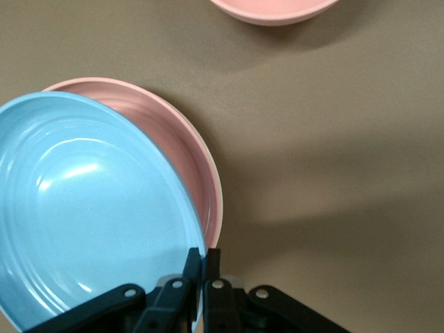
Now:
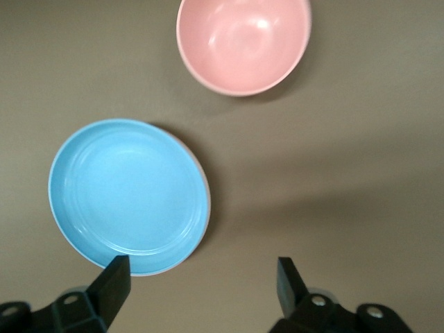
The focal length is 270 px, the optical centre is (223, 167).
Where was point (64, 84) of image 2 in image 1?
[13, 30]
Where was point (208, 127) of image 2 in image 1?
[221, 90]
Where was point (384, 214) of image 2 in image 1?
out of view
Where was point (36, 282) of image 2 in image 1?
out of view
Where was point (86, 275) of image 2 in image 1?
hidden
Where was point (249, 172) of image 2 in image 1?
[283, 160]
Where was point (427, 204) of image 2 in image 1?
out of view
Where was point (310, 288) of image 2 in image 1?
on the gripper
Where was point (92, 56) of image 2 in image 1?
out of view
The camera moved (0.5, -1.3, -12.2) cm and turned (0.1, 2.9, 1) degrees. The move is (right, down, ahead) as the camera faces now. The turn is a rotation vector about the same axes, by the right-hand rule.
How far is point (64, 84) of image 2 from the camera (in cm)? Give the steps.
Same point in image 1: (13, 30)
Lens distortion: small
Corrected for the turn = (13, 30) rotated by (-0.1, -2.9, -1) degrees = (-12, 29)
Parallax in x = -12 - 64 = -76 px
Pixels from centre = -12 - 223 = -235 px
Depth = (focal length * move right - pixels from centre * move ahead) / parallax = (270 * 0.5 - (-235) * (-12.2)) / (-76) = (135 - 2867) / (-76) = -2732 / (-76) = 35.9 cm
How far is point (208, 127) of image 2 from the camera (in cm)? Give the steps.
Same point in image 1: (221, 90)
Lens distortion: small
Corrected for the turn = (221, 90) rotated by (-0.1, -2.9, -1) degrees = (206, 91)
Parallax in y = 91 - 127 = -36 px
Pixels from centre = 91 - 167 = -76 px
Depth = (focal length * move down - pixels from centre * move ahead) / parallax = (270 * (-1.3) - (-76) * (-12.2)) / (-36) = (-351 - 927.2) / (-36) = -1278.2 / (-36) = 35.5 cm
